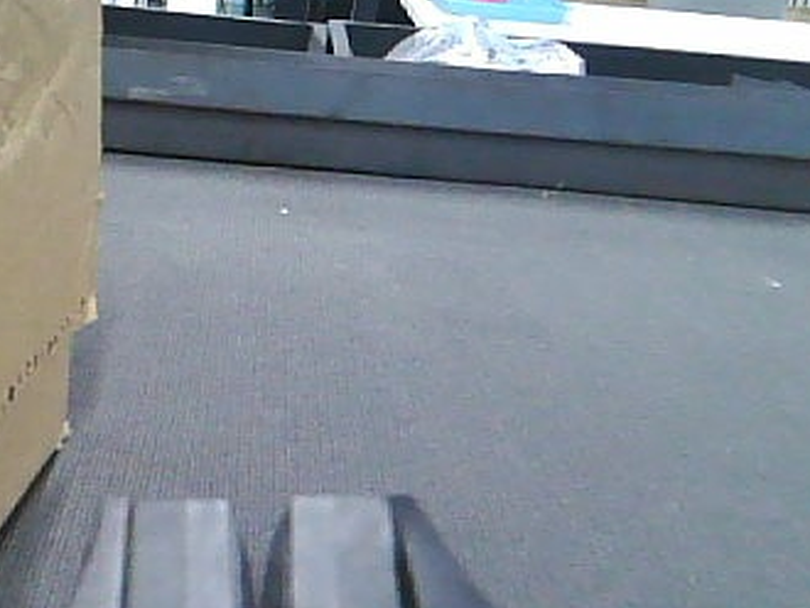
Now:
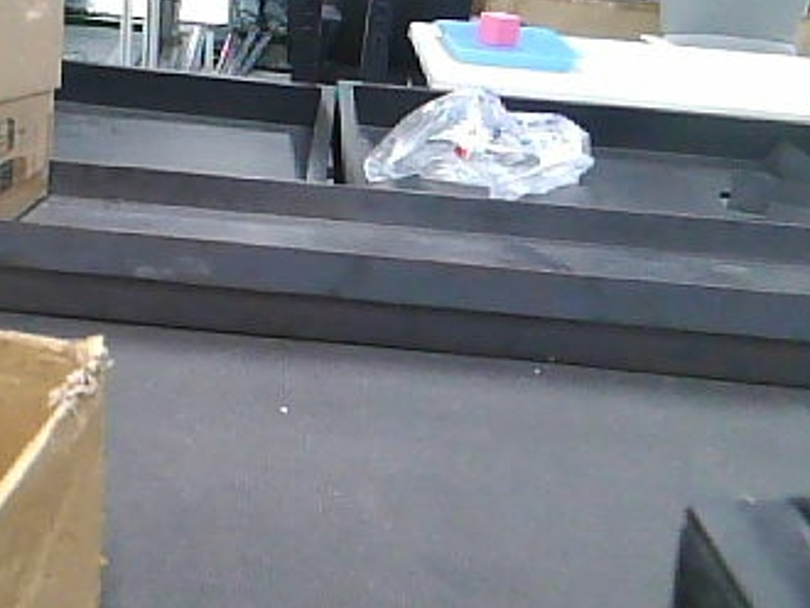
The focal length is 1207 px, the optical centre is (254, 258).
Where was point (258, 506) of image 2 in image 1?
[260, 273]
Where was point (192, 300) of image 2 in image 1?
[187, 125]
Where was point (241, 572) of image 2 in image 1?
[243, 315]
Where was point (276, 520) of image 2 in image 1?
[278, 283]
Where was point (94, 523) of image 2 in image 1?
[91, 136]
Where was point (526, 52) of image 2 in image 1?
[518, 5]
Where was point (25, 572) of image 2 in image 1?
[18, 96]
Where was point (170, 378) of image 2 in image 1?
[165, 188]
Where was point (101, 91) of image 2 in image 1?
hidden
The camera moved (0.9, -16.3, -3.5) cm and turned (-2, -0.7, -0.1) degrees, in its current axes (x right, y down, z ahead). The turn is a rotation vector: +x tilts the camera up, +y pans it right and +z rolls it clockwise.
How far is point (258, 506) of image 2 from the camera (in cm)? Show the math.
In image 1: (260, 273)
Lens distortion: small
With the camera's turn undone = (260, 273) rotated by (2, 0.7, 0.1) degrees = (275, 231)
Parallax in y = 231 - 506 = -275 px
Pixels from centre = 231 - 258 = -27 px
Depth = (focal length · move down - pixels from centre · move ahead) / parallax = (1207 · (-16.3) - (-27) · (-3.5)) / (-275) = (-19674.1 - 94.5) / (-275) = -19768.6 / (-275) = 71.9 cm
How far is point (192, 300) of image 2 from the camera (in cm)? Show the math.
In image 1: (187, 125)
Lens distortion: small
With the camera's turn undone = (187, 125) rotated by (2, 0.7, 0.1) degrees = (202, 82)
Parallax in y = 82 - 300 = -218 px
Pixels from centre = 82 - 258 = -176 px
Depth = (focal length · move down - pixels from centre · move ahead) / parallax = (1207 · (-16.3) - (-176) · (-3.5)) / (-218) = (-19674.1 - 616) / (-218) = -20290.1 / (-218) = 93.1 cm
